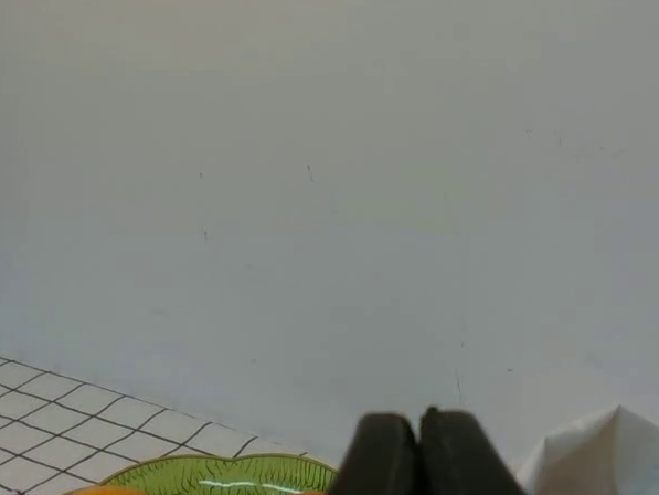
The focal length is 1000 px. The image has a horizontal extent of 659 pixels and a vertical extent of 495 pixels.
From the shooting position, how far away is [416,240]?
68.7 centimetres

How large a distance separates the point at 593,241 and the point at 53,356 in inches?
20.82

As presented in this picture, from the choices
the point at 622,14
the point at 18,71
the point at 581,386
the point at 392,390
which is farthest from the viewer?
the point at 18,71

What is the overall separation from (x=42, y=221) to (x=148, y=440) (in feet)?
0.708

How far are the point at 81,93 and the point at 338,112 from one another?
0.803 feet

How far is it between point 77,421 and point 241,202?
0.811 ft

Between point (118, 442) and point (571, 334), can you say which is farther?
point (118, 442)

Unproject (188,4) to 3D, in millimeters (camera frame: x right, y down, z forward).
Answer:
(-104, -179, 741)

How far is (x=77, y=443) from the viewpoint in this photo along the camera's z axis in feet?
2.676

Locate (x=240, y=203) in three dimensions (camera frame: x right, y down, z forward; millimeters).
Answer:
(-68, -33, 765)

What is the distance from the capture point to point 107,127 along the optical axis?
81.7 cm

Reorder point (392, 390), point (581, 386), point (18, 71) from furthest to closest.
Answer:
point (18, 71)
point (392, 390)
point (581, 386)

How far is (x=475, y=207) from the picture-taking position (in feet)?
2.154

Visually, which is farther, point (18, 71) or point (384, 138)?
point (18, 71)

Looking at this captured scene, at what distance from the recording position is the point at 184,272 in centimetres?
81.6

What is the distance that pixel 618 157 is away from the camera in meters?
0.595

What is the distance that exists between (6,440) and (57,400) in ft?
0.257

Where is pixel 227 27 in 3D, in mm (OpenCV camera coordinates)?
(-73, -160, 727)

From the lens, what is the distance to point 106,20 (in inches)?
31.02

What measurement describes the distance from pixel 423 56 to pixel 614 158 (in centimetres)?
14.2

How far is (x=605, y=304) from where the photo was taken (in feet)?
2.049

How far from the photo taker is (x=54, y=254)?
0.893 m

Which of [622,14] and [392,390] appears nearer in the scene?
[622,14]
